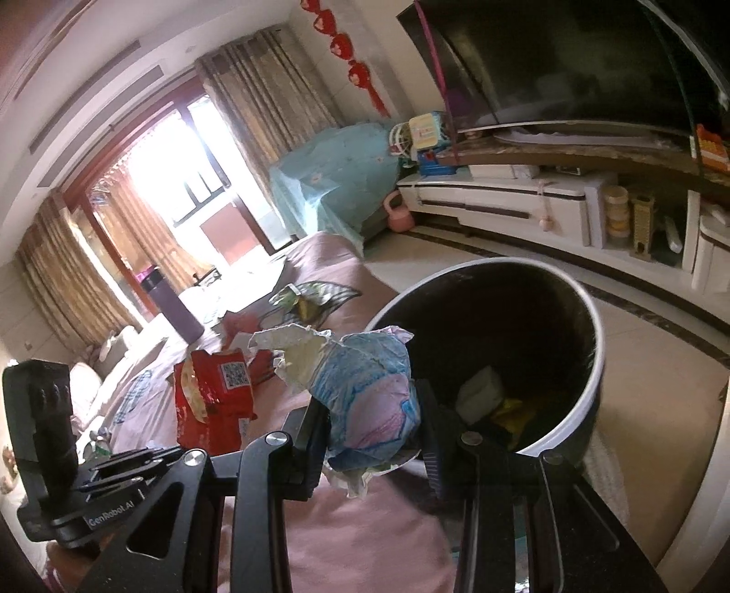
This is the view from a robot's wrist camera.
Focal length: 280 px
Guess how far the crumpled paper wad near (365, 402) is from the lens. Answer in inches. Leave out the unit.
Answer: 3.1
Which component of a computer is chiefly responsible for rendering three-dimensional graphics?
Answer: The graphics processing unit (GPU).
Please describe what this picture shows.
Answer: A black gripper holds a crumpled piece of coloured paper beside an open bin in a living room, with a cluttered covered table, a large television and a bright window in view.
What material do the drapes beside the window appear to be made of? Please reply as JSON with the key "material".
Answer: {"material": "fabric"}
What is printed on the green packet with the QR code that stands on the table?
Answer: The packet with the QR code is red.
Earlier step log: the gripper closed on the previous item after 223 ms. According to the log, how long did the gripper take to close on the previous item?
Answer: The gripper took 223 ms to close on the previous item.
